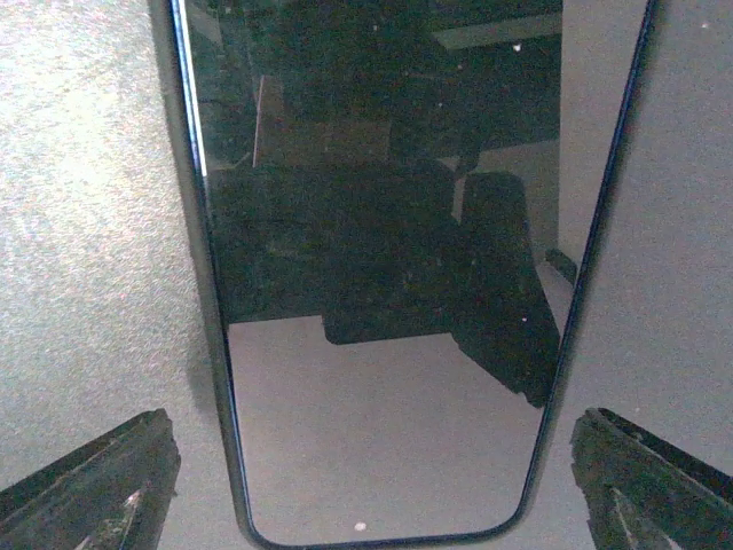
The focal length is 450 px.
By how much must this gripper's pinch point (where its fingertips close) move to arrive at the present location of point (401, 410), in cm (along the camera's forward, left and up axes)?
(1.6, -0.7, 0.0)

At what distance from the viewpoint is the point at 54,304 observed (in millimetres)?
94

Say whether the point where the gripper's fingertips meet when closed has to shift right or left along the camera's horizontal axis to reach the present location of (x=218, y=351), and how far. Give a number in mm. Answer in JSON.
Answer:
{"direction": "left", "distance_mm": 35}

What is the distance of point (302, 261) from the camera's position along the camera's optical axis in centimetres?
9.2

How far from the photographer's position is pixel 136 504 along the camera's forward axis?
8.2 centimetres

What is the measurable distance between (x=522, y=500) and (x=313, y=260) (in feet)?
0.319

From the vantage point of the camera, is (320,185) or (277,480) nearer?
(320,185)

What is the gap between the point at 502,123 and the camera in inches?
3.27

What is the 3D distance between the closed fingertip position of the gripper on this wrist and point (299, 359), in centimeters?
2.4

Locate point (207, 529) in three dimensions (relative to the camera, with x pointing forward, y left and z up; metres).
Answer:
(0.130, 0.045, -0.074)

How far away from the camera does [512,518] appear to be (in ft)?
0.439

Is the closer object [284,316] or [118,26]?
[118,26]

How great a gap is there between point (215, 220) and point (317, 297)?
0.085ft

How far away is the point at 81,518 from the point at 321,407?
55mm

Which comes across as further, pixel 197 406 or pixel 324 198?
pixel 197 406

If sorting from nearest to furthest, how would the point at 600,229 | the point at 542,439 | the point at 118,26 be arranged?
the point at 118,26 → the point at 600,229 → the point at 542,439

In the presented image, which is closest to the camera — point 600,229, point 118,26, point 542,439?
point 118,26

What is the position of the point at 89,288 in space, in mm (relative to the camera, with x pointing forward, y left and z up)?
(93, 57, -2)

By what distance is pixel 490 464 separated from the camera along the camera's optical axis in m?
0.123

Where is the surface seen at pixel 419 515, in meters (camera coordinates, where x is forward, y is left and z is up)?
(0.130, -0.017, -0.070)

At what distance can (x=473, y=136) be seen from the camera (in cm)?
8.4

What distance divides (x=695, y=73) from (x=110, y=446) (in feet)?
0.401

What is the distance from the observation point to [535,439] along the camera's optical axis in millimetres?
120

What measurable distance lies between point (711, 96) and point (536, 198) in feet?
0.119

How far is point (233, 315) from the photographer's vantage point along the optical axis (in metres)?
0.097

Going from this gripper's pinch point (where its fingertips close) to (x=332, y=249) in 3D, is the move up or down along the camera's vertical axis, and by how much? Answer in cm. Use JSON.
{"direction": "up", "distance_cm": 3.9}
